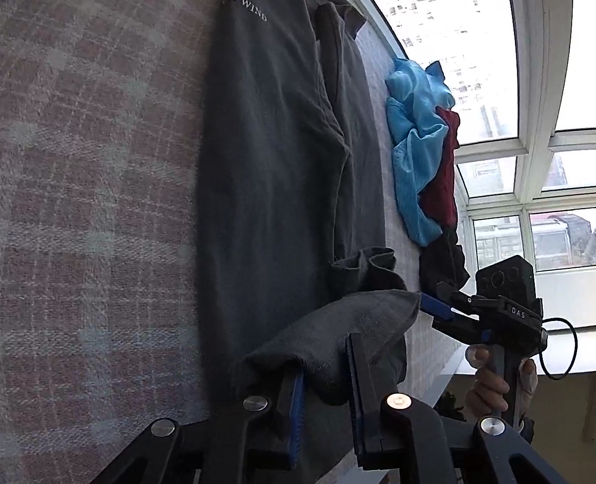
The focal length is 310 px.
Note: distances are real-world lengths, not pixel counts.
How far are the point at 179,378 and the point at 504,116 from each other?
1068mm

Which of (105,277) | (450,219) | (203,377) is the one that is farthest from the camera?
(450,219)

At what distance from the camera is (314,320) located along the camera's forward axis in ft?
0.422

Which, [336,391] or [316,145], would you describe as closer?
[336,391]

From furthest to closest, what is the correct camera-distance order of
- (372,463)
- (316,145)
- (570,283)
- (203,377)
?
1. (570,283)
2. (316,145)
3. (203,377)
4. (372,463)

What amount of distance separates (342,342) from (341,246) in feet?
0.374

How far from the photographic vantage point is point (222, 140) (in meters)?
0.144

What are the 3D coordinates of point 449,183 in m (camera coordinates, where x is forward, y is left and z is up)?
(0.436, -0.236, 0.096)

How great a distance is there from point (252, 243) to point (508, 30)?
0.716 metres

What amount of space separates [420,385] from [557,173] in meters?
1.424

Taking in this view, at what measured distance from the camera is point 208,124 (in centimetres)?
14.2

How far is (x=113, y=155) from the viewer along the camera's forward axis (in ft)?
0.335

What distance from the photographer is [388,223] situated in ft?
1.173

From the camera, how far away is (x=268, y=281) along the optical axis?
163mm

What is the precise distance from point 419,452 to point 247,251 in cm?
12.0

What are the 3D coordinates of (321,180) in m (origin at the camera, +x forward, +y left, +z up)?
(0.213, -0.016, 0.044)

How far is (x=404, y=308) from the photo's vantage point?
150 mm

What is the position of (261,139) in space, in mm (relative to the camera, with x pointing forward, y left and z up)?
(164, 21, 57)

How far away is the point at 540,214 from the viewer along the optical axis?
4.561 feet

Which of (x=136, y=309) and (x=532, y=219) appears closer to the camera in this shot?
(x=136, y=309)

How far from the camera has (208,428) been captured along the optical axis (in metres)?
0.072

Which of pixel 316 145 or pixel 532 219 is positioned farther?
pixel 532 219
